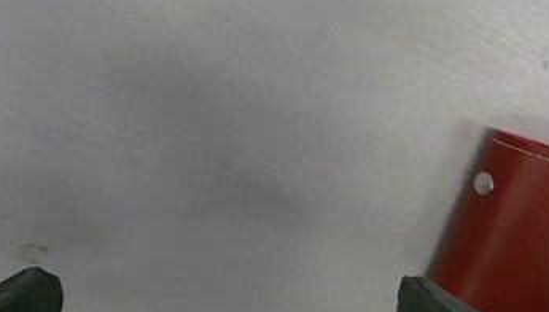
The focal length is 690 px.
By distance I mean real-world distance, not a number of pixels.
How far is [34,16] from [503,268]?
0.150 m

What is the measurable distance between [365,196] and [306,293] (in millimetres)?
35

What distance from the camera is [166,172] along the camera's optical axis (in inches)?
7.32

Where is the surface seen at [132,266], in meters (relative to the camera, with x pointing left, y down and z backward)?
(0.040, 0.031, -0.192)

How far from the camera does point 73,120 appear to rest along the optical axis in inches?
6.86

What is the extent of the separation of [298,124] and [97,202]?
59mm

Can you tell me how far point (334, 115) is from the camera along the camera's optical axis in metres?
0.196

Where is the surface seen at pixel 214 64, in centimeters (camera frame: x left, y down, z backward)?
(1.6, -2.3, -18.1)

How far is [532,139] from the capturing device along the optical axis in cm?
21.8

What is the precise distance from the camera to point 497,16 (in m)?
0.201

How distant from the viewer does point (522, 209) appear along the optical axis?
20.4 cm

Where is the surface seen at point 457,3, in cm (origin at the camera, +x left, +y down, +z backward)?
(-5.1, -4.2, -19.6)

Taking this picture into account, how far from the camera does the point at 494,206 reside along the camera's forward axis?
0.674 feet

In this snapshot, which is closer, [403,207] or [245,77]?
[245,77]

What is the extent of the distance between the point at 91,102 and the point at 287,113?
5.3 cm

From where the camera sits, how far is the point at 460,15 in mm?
198

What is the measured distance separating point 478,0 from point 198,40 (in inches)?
3.15

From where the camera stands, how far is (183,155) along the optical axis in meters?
0.186

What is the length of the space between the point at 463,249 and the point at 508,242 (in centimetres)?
1.3
